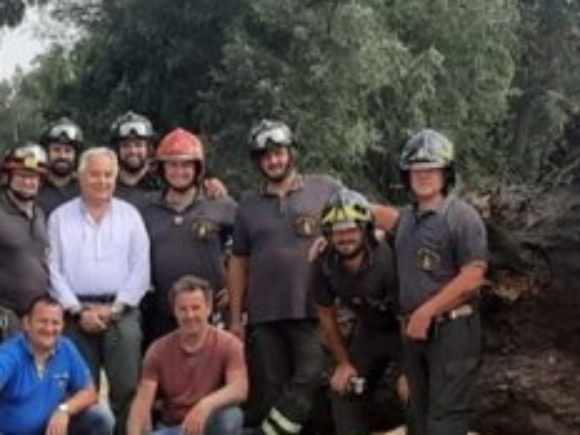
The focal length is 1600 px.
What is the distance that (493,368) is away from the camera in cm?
804

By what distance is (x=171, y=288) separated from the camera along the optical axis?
26.5 ft

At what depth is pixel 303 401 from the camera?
7.68 meters

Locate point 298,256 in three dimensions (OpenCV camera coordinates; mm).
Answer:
(41, 183, 7643)

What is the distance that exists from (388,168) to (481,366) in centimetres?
1984

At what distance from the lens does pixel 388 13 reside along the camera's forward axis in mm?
28454

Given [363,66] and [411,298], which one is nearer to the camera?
[411,298]

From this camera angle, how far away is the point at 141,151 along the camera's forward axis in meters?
8.43

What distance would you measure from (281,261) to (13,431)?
148 cm

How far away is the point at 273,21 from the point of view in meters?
26.9

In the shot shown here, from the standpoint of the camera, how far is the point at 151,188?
8526 millimetres

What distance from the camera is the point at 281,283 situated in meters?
7.64

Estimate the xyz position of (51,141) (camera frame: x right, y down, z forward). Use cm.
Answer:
(-130, -41, 866)

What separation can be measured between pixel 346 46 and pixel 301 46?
78 centimetres

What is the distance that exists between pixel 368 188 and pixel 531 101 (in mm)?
4892

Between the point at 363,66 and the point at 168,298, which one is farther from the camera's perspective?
the point at 363,66

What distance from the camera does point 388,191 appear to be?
26624 mm

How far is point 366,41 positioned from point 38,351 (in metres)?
19.8

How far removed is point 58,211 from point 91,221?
0.61 ft

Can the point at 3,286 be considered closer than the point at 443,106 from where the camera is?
Yes

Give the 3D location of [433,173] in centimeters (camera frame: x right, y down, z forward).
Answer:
(65, -20, 723)
